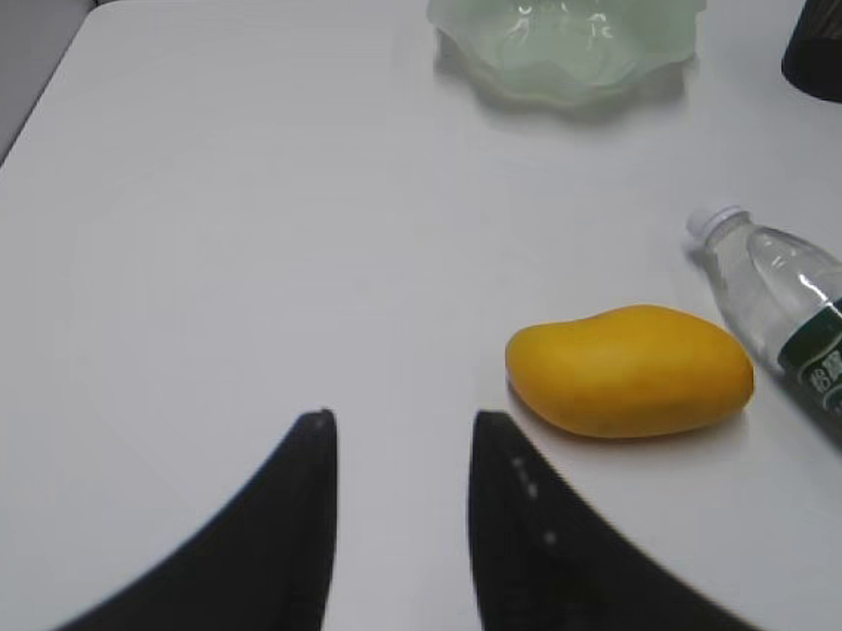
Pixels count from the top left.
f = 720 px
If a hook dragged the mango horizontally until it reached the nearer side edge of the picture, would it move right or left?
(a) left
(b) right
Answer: (b) right
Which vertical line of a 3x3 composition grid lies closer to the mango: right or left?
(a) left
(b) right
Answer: (b) right
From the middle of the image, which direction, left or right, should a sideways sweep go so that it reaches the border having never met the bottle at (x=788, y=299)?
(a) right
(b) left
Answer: (b) left
